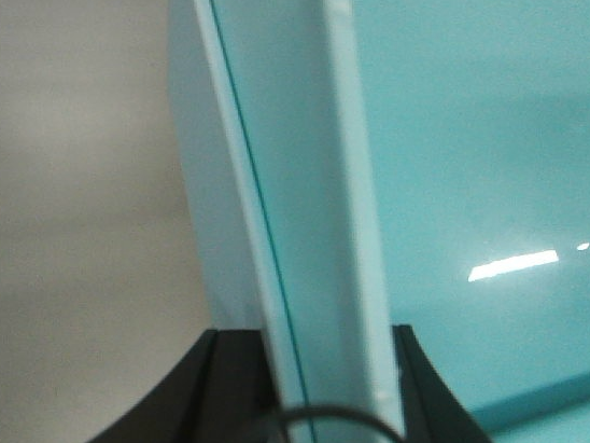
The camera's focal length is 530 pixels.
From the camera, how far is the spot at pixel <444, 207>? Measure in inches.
7.9in
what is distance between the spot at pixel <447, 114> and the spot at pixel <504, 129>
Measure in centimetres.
2.9cm
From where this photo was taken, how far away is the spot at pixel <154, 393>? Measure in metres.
0.083m
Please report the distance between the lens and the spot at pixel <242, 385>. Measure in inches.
3.4in
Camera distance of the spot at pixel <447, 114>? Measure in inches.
8.1in
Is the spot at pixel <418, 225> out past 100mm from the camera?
yes
